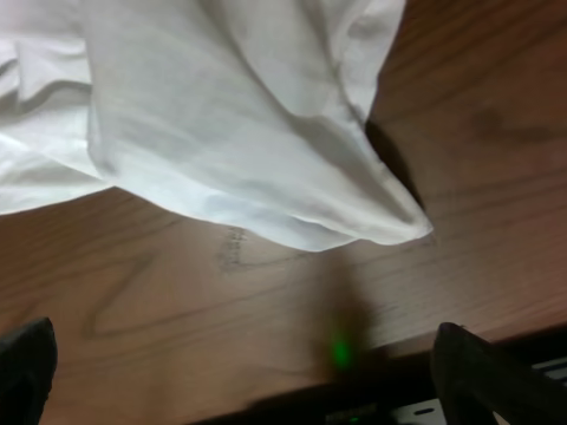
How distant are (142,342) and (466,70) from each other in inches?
11.42

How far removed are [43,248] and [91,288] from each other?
4.5cm

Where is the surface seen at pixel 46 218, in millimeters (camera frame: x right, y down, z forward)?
(-152, 4, 231)

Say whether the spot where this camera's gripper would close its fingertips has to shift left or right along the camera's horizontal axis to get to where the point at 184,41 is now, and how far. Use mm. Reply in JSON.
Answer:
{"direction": "left", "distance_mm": 29}

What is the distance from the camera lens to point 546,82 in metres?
0.20

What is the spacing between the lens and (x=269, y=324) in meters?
0.30

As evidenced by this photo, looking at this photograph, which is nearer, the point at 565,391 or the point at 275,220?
the point at 565,391

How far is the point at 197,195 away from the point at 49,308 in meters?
0.18

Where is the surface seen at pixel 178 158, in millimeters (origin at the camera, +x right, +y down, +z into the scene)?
(-48, -25, 172)

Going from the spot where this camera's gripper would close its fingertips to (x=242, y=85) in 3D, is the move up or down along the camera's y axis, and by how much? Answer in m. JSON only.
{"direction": "up", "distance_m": 0.086}

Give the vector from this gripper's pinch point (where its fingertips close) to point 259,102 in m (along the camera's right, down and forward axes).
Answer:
(0.000, -0.080, 0.062)

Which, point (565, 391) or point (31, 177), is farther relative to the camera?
point (31, 177)

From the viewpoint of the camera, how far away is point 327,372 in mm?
334

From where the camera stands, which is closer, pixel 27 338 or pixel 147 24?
pixel 27 338

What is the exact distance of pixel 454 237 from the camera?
25.7cm

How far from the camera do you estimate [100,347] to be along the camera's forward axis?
304mm

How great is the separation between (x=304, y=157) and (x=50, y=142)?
0.440 feet

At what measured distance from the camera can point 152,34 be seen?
14.8 cm

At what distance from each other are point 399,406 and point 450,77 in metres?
0.25

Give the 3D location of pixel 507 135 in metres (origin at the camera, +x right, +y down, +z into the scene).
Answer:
(0.120, -0.042, 0.219)

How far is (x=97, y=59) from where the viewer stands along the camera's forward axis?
0.15 metres

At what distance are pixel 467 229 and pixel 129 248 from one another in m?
0.22

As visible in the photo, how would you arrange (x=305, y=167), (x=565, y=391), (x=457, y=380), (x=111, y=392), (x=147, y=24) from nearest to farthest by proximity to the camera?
(x=565, y=391) < (x=457, y=380) < (x=147, y=24) < (x=305, y=167) < (x=111, y=392)

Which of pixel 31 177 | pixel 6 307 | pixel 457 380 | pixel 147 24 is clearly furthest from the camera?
pixel 6 307

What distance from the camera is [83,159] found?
0.20 m

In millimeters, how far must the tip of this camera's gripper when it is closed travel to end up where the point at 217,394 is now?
290

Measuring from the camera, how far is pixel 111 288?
0.876ft
